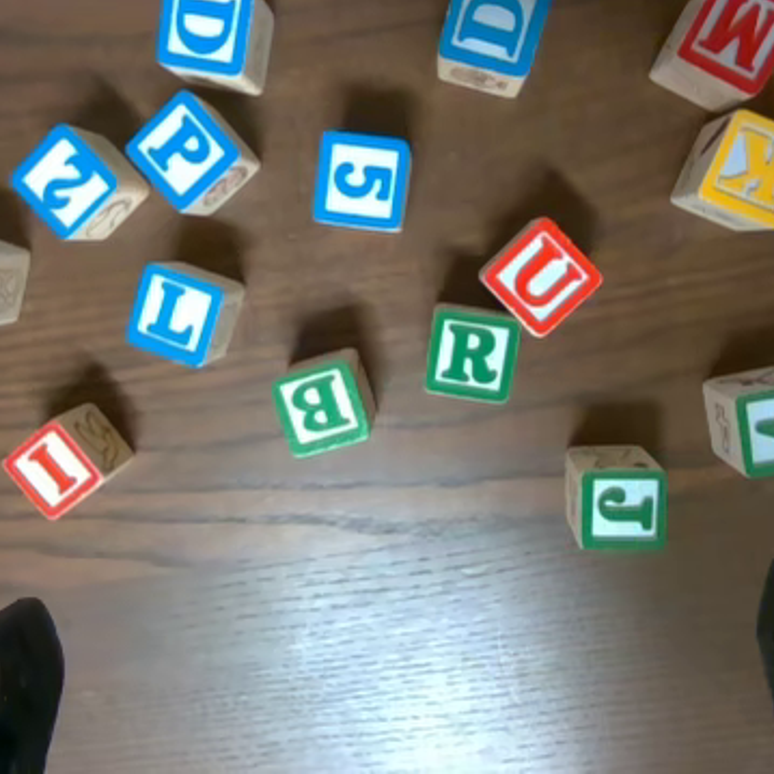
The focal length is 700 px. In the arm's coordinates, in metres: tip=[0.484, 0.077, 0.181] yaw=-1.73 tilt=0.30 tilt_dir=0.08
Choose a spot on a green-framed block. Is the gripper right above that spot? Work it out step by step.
Green-framed block: at (475, 335)
Where the gripper would land: (421, 407)
Error right in the image ≈ 0.018 m
Error up in the image ≈ 0.031 m
Image right, in the arm's axes = (cos(yaw), sin(yaw)) = (cos(-1.73), sin(-1.73)) = (-0.159, -0.987)
Image up, in the arm's axes = (-sin(yaw), cos(yaw)) = (0.987, -0.159)
Move = error right × image right + error up × image up = 0.018 × (-0.159, -0.987) + 0.031 × (0.987, -0.159) = (0.028, -0.023) m
Target = tip + move = (0.484, 0.077) + (0.028, -0.023) = (0.512, 0.054) m
Length of the move = √(0.028² + (-0.023)²) = 0.036 m
Lined up (within 0.02 m)? 0.036 ≥ 0.02, so no
